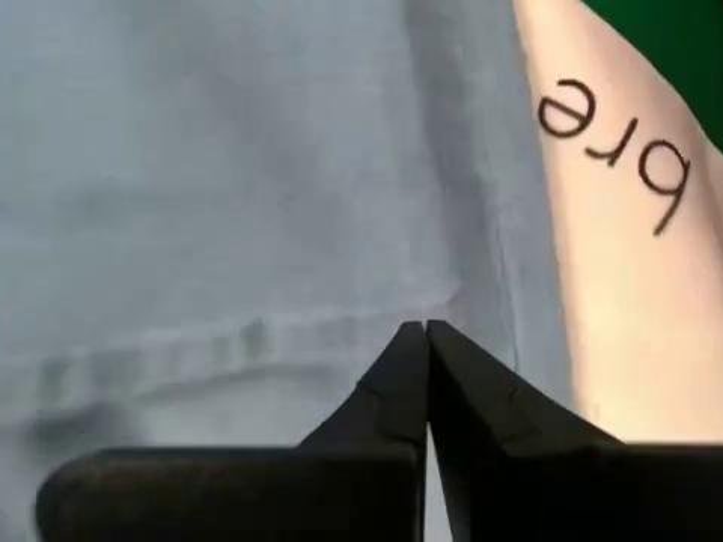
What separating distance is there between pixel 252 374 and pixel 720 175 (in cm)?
19.2

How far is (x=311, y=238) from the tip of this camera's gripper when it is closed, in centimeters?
6.7

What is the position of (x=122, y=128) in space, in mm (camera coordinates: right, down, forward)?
(-72, -43, 149)

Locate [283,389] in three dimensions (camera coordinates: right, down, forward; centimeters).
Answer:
(-2.6, 4.0, 16.4)

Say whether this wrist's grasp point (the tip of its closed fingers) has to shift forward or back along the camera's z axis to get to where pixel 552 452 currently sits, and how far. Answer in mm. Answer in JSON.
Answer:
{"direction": "back", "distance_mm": 53}

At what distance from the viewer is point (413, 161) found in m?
0.17

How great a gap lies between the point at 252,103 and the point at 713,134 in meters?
0.17

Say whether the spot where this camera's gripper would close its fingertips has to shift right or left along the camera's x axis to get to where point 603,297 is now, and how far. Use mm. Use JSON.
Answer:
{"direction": "right", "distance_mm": 76}

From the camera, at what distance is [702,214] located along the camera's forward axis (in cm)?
17.7

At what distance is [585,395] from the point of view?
18.2 cm

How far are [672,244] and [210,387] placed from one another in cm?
17.2

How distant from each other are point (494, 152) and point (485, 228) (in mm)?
26

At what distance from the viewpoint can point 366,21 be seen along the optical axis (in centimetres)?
15.7

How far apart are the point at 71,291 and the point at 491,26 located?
0.517 ft

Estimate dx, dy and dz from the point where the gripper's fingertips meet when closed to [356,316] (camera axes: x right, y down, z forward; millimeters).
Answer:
(-15, -3, 56)

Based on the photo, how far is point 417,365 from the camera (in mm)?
83

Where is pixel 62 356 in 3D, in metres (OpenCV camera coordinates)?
(-0.091, 0.026, 0.151)

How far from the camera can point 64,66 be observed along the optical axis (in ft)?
0.47

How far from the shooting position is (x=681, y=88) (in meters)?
0.18

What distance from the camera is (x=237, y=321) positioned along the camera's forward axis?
160mm

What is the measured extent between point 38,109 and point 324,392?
0.12 metres

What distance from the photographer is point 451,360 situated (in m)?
0.09
